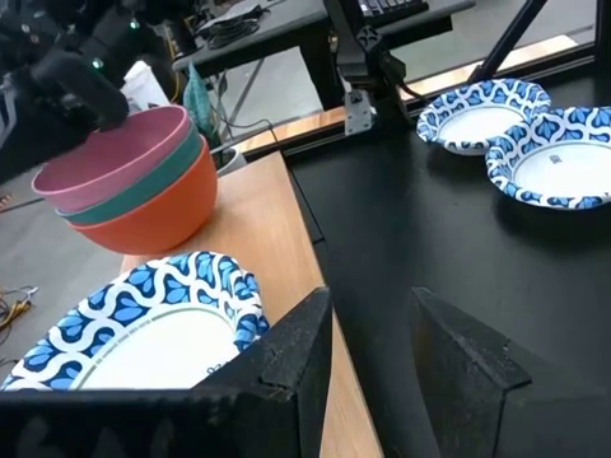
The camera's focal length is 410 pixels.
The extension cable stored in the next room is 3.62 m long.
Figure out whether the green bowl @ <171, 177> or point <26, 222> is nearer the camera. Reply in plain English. The green bowl @ <171, 177> is closest.
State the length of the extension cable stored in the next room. The extension cable in the next room is 3.62 m long.
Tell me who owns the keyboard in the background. I can't tell who owns the keyboard from this photo.
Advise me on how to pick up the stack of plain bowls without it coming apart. Support the stack from beneath the outermost bowl and keep it upright so the nested bowls stay together.
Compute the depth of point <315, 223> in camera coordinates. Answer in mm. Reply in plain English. Somewhere near 618 mm.
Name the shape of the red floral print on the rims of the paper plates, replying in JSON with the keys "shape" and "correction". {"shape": "leaf-like or petal-like shapes with wavy bands", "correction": "The print on the rims is blue and white, not red."}
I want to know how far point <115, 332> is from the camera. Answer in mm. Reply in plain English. It's roughly 315 mm from the lens.
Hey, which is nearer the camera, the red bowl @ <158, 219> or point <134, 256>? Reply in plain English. The red bowl @ <158, 219>.
